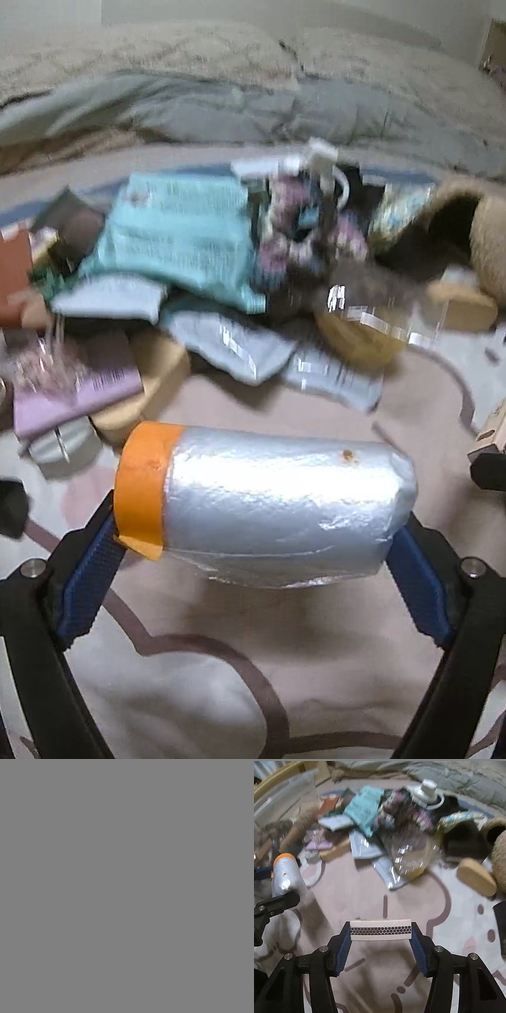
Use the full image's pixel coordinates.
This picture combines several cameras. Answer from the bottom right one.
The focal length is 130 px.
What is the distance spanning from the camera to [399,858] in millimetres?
187

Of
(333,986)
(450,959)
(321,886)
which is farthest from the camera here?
(321,886)

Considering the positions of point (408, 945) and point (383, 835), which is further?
point (383, 835)

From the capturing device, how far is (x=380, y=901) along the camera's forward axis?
0.20 meters

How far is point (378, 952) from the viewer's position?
16.4cm

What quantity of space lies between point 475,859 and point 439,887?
0.381 feet

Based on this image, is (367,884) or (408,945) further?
(367,884)

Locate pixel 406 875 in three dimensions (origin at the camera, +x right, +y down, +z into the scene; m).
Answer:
(0.045, -0.020, 0.211)

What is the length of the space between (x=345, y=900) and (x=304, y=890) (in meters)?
0.08

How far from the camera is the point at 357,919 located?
192mm

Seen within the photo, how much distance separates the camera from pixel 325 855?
26.5 centimetres

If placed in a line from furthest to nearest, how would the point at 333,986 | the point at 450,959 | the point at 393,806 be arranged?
the point at 393,806 > the point at 333,986 > the point at 450,959

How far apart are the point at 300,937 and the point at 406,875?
0.23m

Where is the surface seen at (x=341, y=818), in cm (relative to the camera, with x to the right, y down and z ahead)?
(-8.8, -15.8, 24.7)

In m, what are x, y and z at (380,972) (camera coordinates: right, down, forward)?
(0.000, 0.122, 0.149)

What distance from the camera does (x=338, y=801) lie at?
0.30 m

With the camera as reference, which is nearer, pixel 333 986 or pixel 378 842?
pixel 333 986

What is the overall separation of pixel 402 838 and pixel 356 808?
0.467 ft

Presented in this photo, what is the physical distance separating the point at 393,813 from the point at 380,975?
0.26 metres

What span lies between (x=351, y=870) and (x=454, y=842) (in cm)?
20.3

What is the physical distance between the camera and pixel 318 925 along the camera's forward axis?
19.6 centimetres

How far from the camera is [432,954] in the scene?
69 millimetres

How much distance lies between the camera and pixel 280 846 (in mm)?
248
